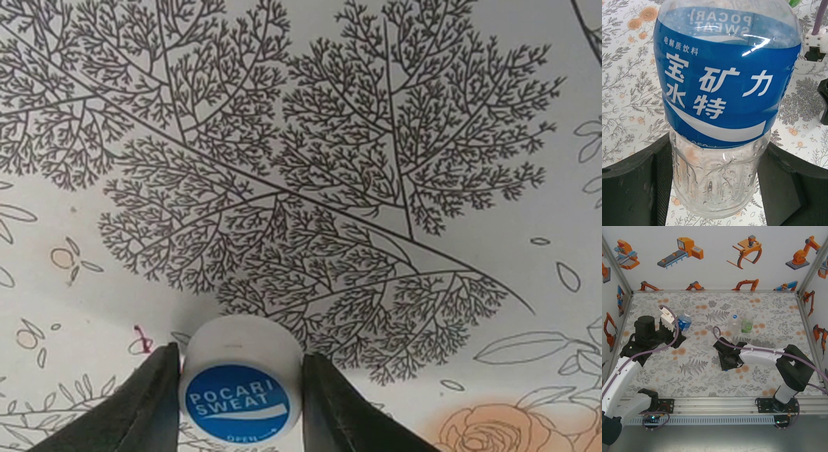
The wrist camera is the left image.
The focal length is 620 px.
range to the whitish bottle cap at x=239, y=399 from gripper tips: 14 millimeters
